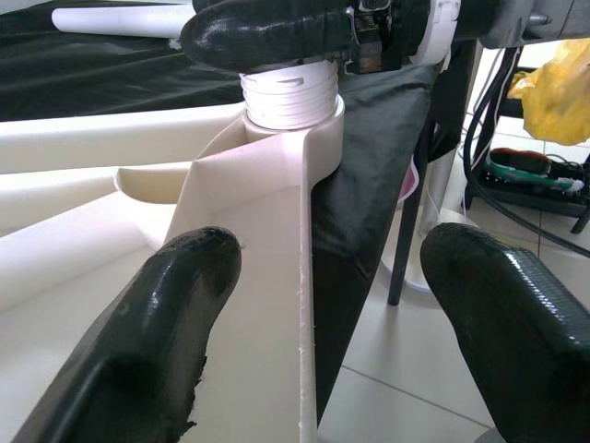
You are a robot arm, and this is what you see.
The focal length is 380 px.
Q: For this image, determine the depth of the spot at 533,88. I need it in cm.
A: 76.8 cm
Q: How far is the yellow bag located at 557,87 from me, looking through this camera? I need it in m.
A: 0.732 m
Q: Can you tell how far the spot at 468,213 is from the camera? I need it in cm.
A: 99.2 cm
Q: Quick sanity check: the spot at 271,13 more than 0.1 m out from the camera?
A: yes
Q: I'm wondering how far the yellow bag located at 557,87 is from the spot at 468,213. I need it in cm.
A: 36.0 cm
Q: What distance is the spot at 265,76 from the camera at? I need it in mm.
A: 157 mm
